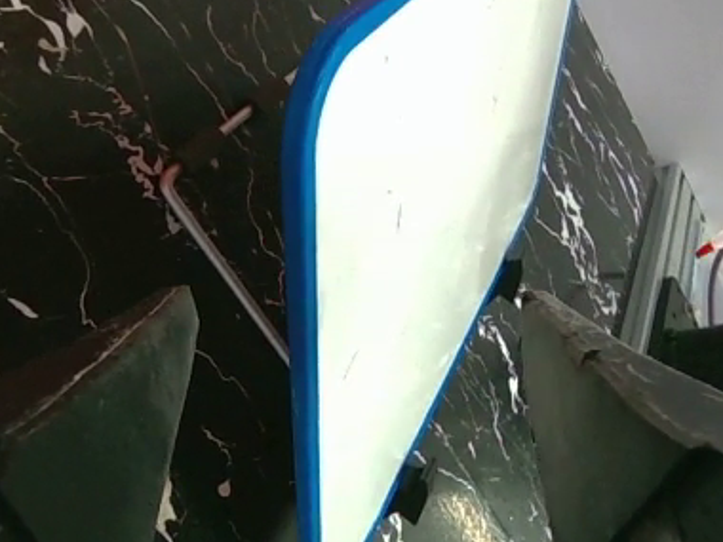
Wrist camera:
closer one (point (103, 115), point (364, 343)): Point (364, 343)
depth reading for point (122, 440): 10.6 cm
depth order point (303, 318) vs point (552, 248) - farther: Point (552, 248)
